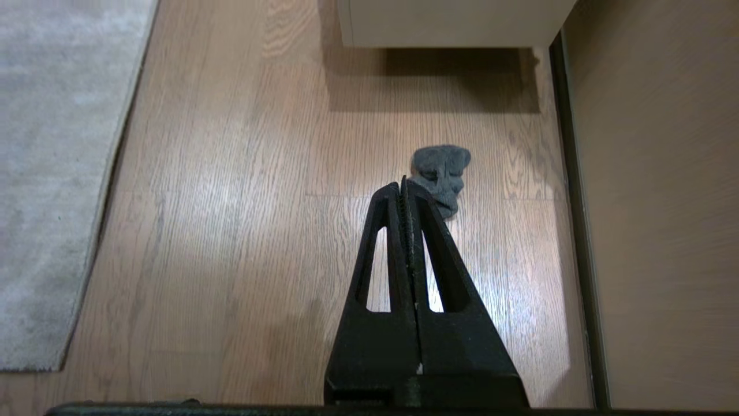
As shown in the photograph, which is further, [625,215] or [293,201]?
[293,201]

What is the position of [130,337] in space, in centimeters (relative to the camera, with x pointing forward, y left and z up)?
(65.7, 42.3, -23.6)

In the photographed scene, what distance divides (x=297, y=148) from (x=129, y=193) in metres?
0.34

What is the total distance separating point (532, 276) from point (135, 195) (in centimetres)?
77.4

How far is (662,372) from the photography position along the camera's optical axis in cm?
44.1

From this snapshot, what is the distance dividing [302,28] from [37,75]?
59.5 cm

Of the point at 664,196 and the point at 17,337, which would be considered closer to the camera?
the point at 664,196

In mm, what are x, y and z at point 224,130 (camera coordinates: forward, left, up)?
(770, 295, 154)

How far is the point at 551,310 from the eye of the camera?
637 millimetres

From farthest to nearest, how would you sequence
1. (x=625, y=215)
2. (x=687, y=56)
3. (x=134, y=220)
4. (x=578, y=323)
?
(x=134, y=220) > (x=578, y=323) > (x=625, y=215) > (x=687, y=56)

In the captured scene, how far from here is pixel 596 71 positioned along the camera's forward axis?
0.62 metres

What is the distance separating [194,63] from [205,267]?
0.46m

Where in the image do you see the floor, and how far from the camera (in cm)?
(242, 190), 72.9 cm

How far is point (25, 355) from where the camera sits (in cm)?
63.1

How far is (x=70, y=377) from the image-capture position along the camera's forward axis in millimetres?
642

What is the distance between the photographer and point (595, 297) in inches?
23.28

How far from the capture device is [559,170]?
728mm

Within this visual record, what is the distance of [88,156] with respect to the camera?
755 mm
